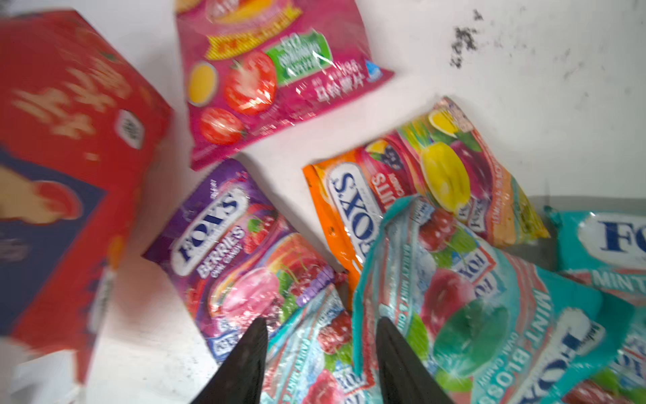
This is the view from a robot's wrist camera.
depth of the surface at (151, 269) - 0.255 m
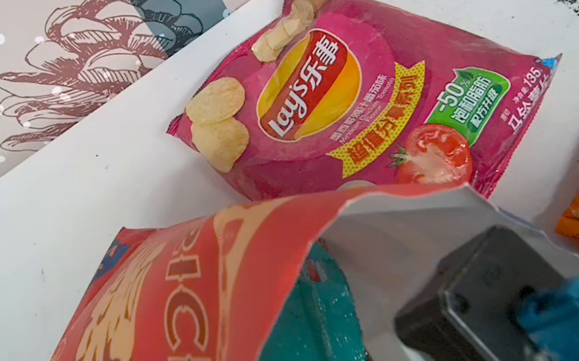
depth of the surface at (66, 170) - 0.486 m
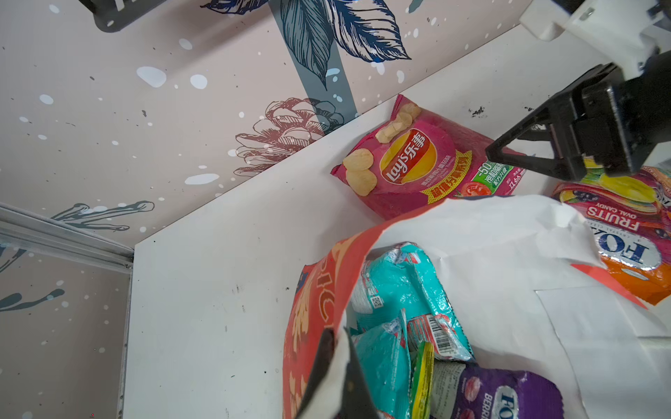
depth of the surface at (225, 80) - 0.397 m
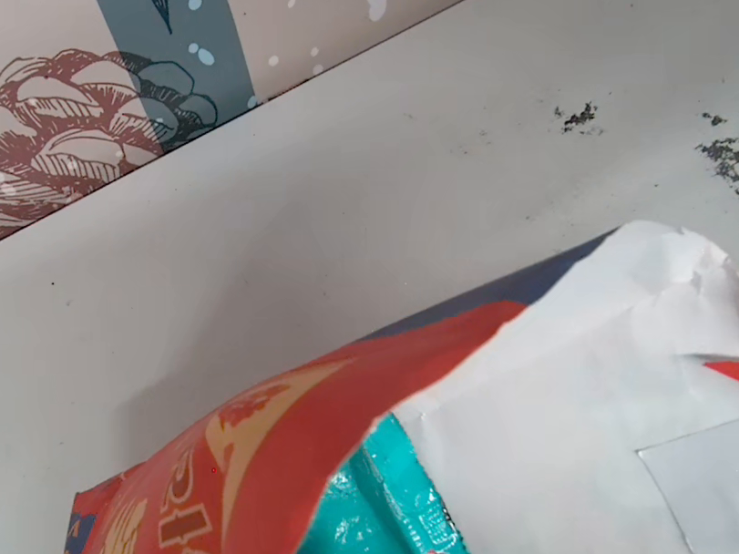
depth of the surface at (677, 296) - 0.190 m
